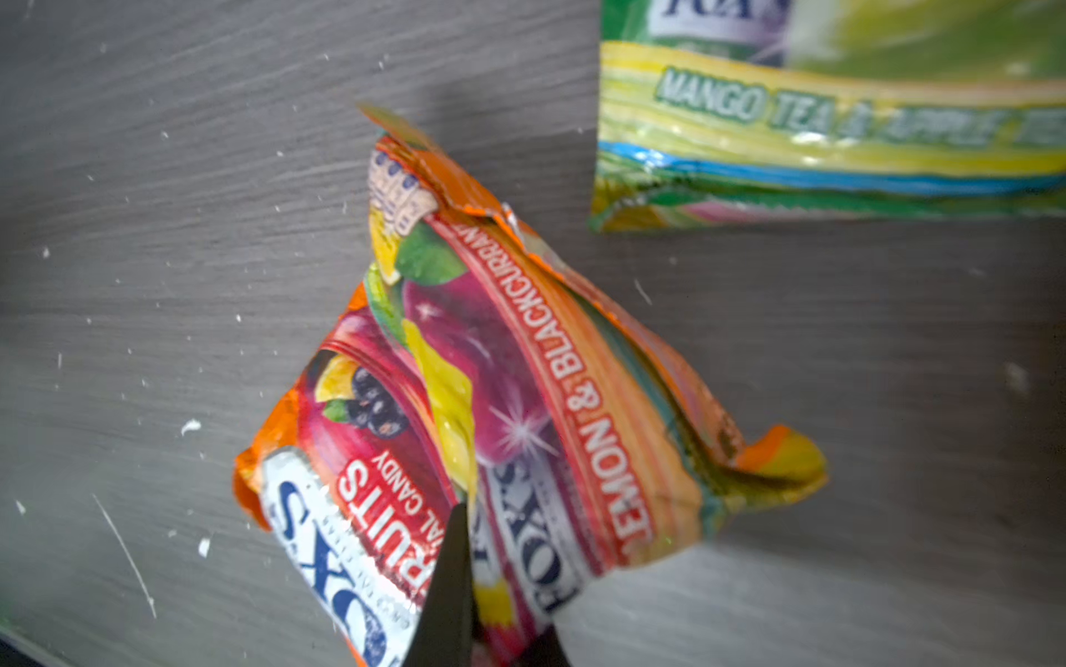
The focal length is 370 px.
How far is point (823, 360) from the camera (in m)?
0.096
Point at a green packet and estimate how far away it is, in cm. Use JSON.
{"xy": [779, 109], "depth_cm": 7.2}
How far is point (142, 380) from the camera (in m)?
0.191
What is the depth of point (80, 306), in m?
0.202
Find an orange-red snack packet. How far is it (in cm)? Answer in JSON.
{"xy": [405, 424], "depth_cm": 9.5}
